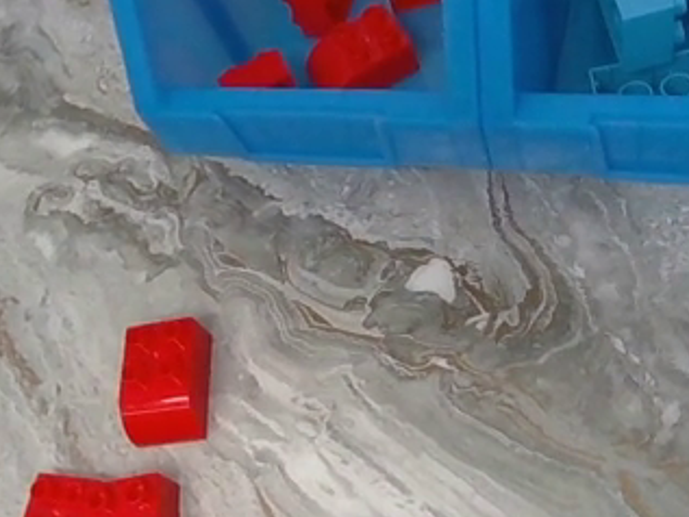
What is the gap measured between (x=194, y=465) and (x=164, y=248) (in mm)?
109

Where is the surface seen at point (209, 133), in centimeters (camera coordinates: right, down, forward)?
(-5.9, -5.5, 37.1)

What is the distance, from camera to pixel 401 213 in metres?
0.37

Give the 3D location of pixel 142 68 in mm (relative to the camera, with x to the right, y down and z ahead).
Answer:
(-85, -80, 356)

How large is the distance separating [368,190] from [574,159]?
9.8cm

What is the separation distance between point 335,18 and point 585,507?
260 millimetres

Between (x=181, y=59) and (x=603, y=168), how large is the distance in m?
0.18

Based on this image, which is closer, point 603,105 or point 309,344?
point 603,105

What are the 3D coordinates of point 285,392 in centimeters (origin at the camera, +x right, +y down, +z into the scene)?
(-2.4, 5.4, 34.5)

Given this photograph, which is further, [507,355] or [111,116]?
[111,116]

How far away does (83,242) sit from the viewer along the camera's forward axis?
41.7 cm

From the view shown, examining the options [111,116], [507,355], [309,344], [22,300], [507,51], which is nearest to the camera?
[507,51]

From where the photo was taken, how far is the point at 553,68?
362 millimetres

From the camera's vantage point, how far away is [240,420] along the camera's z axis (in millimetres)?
345

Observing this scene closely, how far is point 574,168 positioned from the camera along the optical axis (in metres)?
0.33

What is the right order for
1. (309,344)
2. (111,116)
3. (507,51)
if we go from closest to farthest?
1. (507,51)
2. (309,344)
3. (111,116)

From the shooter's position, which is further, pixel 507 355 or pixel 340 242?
pixel 340 242

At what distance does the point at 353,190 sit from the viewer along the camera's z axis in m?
0.38

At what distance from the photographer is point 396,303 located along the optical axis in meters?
0.35

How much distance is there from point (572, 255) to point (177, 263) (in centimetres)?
17.7

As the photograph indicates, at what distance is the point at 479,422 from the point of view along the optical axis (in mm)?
315

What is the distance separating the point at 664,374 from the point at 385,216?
0.435 ft

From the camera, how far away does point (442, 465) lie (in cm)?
31.1
